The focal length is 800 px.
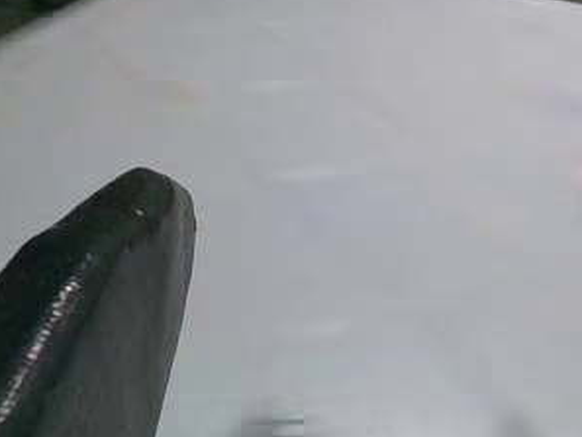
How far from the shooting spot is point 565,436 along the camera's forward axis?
23.7 centimetres

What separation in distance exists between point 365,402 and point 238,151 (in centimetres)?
18.2

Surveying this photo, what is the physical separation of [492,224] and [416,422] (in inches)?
5.33

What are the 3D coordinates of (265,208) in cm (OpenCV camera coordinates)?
(-1.0, -0.5, 35.1)

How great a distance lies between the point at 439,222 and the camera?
1.147 feet

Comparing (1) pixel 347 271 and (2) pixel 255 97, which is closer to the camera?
(1) pixel 347 271

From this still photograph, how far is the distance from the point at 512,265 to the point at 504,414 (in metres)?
0.090

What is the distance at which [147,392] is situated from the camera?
87 mm

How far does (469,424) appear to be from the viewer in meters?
0.240

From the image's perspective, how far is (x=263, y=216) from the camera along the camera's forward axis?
13.55 inches

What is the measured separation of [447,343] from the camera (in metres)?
0.274

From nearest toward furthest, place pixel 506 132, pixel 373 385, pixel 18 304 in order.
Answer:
pixel 18 304
pixel 373 385
pixel 506 132

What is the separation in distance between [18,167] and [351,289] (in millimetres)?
167

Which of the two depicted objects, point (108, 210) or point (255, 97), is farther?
point (255, 97)

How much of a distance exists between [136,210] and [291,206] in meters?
0.268

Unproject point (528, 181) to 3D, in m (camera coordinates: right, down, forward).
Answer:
(0.119, -0.019, 0.390)

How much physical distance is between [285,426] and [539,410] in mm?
79

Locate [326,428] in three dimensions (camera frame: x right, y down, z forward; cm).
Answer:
(1.1, 6.1, 23.6)

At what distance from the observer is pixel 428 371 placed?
0.854 ft

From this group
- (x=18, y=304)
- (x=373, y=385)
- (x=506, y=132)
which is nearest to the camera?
(x=18, y=304)

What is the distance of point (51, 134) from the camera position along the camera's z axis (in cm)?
40.1

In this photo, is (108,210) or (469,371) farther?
(469,371)

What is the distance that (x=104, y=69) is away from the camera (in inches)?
18.73
